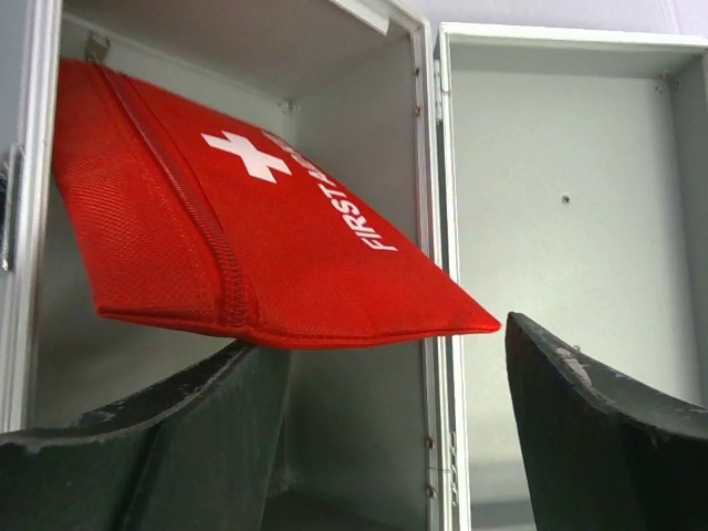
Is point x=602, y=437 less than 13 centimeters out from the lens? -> yes
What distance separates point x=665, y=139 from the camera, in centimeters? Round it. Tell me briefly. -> Approximately 29 centimeters.
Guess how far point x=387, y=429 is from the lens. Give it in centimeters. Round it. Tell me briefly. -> 24 centimeters from the camera.
